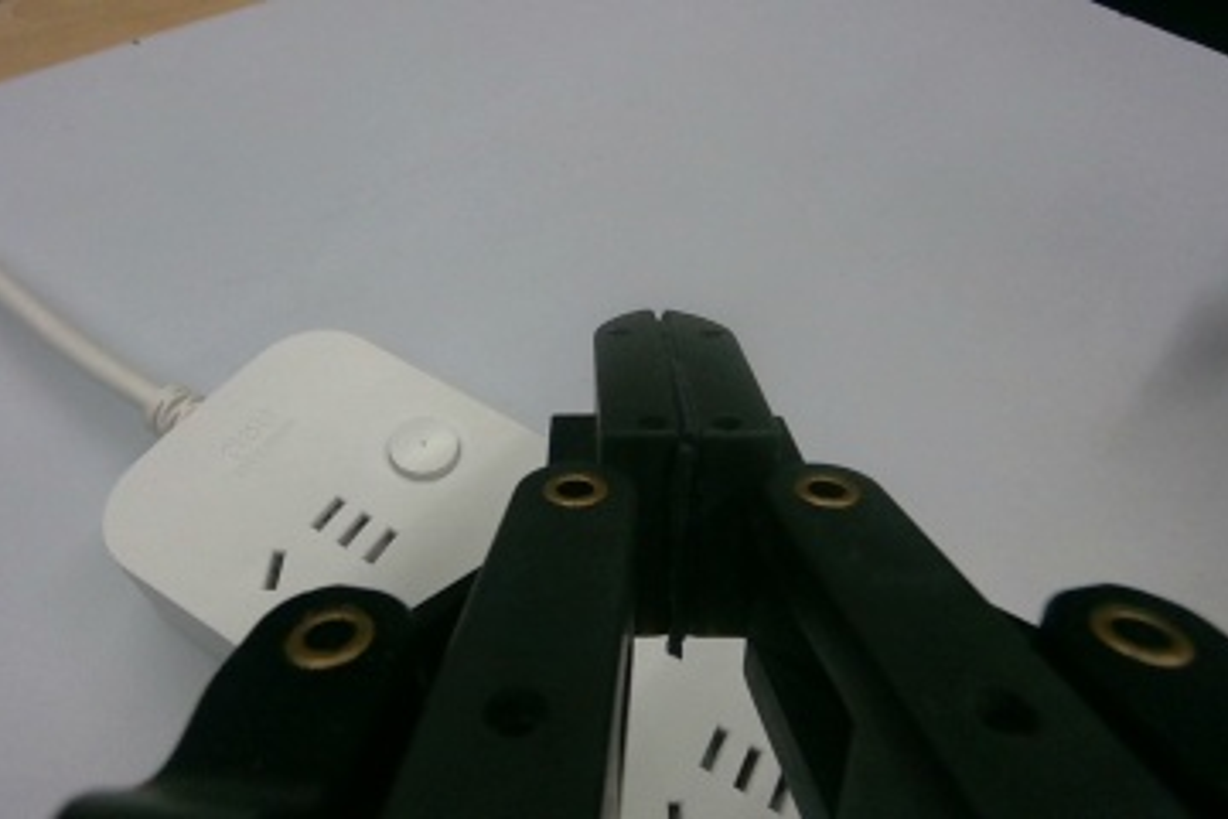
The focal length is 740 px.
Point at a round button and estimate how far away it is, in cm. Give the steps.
Location: (424, 448)
Edge pixels: (390, 448), (458, 448)
Size in the image = 458 - 390 = 68 px
True size ≈ 1.4 cm
Distance = focal length × true size / size in the image = 740 × 1.4 / 68 = 15.2 cm
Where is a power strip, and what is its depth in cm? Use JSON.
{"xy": [332, 479], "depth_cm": 14.9}
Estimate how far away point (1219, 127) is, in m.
0.33
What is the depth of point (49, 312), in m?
0.19
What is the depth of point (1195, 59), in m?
0.36
